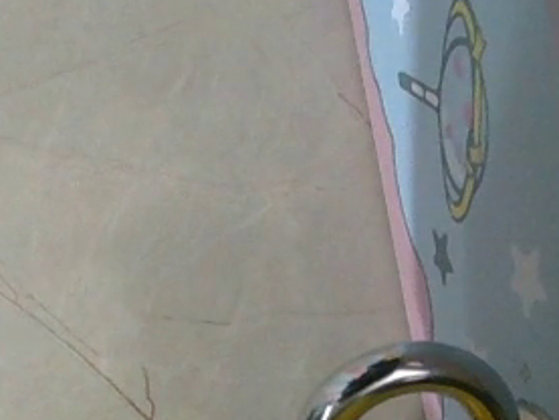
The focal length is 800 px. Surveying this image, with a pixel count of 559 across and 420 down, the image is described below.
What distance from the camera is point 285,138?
0.117 metres

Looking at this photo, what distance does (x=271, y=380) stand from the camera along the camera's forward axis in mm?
114

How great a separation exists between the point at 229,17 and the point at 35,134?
0.106 feet

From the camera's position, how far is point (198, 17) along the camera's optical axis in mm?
117

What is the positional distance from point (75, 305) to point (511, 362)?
0.061 m

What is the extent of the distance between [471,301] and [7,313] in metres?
0.064

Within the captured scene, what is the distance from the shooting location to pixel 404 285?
11.6 cm

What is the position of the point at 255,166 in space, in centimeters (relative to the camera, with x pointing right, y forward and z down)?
(-0.4, 11.6, -0.6)

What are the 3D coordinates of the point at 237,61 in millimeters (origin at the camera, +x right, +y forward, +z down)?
(-6, 117, -21)

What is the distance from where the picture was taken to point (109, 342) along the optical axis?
11.2cm

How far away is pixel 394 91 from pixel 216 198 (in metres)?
0.029

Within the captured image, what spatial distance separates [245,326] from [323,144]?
0.029 m

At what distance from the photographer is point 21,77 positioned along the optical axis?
113 mm

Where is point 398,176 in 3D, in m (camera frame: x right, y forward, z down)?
(0.017, 0.112, -0.004)

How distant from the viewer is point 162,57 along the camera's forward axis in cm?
11.6

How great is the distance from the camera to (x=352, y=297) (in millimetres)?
116

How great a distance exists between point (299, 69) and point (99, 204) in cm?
3.5

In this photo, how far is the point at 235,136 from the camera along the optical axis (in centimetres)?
11.6
